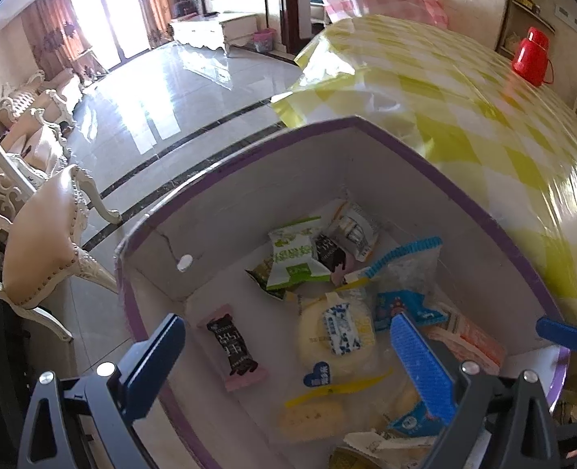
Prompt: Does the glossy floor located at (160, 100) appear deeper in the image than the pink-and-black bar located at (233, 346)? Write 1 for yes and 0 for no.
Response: 1

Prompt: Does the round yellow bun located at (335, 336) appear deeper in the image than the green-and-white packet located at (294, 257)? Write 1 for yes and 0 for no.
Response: 0

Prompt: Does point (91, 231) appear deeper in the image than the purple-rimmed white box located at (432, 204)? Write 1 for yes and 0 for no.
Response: 1

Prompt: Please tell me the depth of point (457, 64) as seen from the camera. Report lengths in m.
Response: 0.342

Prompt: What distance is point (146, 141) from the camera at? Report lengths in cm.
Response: 154.1

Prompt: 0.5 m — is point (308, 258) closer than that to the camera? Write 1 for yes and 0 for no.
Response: 1

